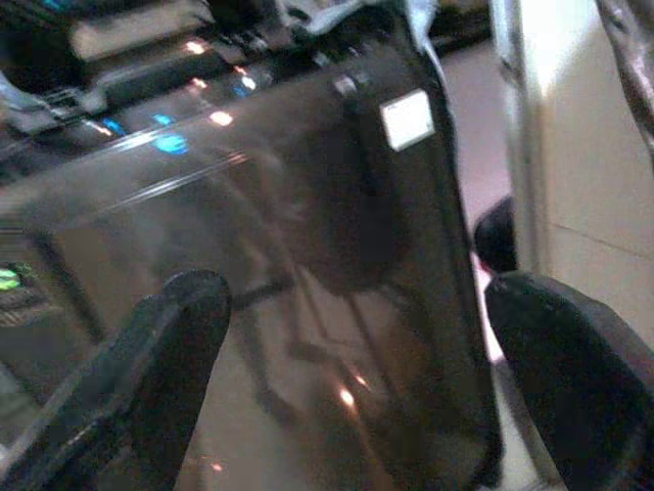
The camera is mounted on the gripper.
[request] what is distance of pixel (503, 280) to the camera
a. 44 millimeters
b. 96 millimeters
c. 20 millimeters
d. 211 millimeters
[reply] b
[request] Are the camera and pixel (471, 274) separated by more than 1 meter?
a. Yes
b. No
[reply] b
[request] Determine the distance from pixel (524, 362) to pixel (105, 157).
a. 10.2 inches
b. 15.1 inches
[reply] b
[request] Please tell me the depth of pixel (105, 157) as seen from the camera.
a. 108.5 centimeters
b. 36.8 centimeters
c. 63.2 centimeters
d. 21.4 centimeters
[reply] b
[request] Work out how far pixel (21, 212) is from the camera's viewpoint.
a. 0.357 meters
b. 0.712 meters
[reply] a
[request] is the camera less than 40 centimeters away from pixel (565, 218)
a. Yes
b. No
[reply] b
